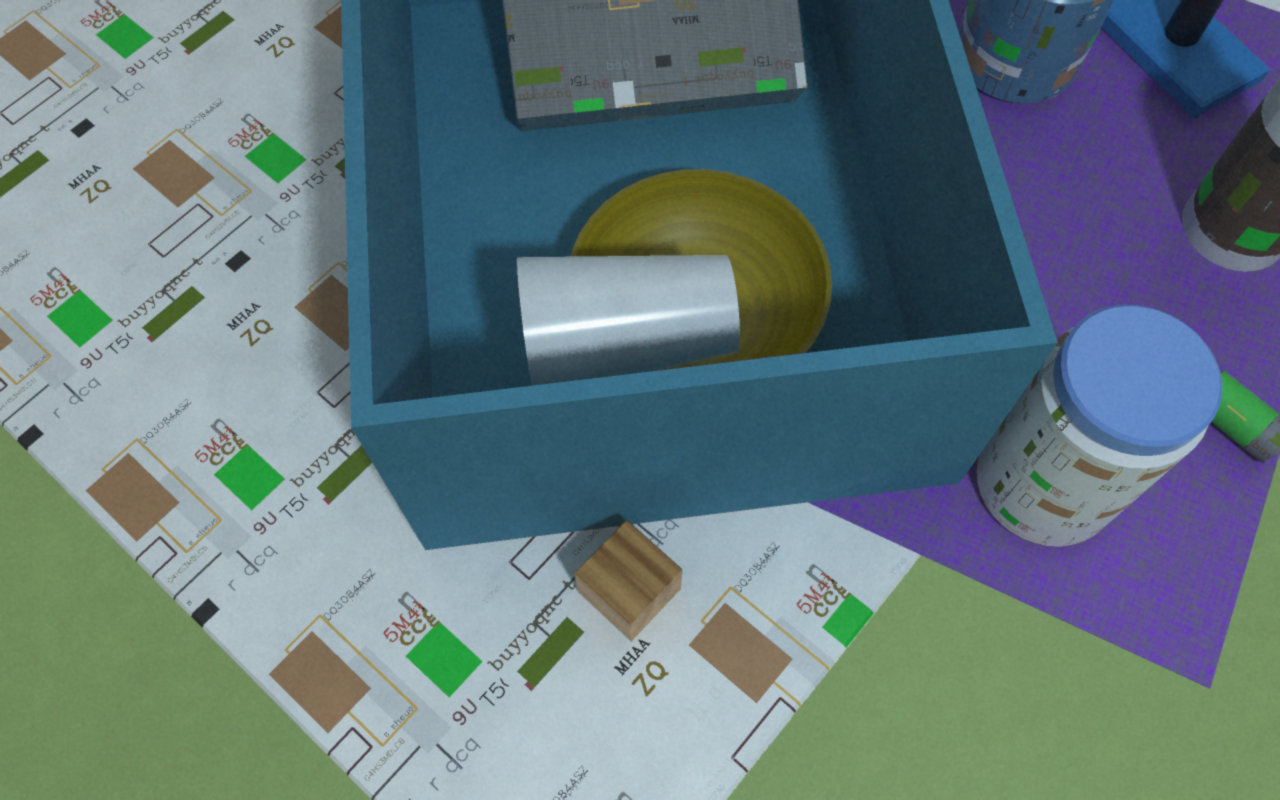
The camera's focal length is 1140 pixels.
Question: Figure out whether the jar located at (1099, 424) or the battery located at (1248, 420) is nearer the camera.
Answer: The jar

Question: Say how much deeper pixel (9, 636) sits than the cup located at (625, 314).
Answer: 90 cm

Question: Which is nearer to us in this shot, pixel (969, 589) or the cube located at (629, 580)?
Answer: The cube located at (629, 580)

